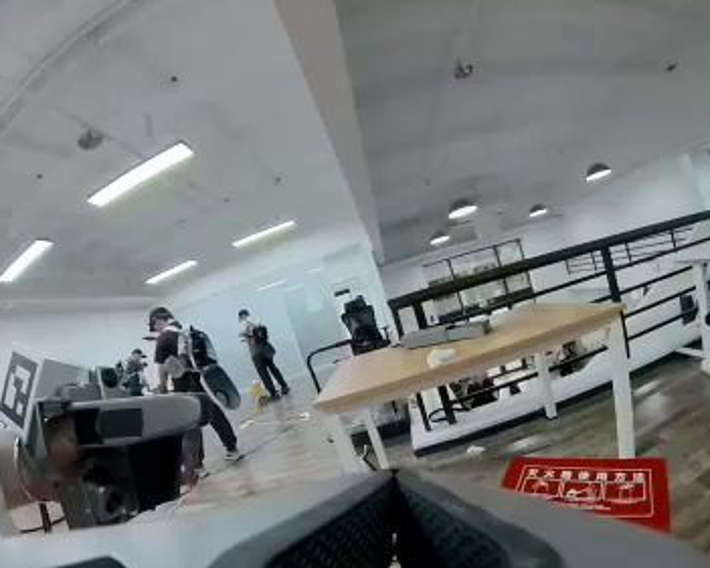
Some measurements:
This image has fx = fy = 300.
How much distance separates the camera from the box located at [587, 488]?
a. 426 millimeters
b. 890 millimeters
a.
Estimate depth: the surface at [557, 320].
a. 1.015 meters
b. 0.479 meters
a.
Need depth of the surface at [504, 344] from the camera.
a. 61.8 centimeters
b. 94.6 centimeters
b.
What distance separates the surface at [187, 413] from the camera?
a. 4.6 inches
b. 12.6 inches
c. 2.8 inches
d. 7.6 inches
d.
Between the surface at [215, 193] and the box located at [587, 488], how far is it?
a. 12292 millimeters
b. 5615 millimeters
b.
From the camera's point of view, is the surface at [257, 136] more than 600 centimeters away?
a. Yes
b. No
b.
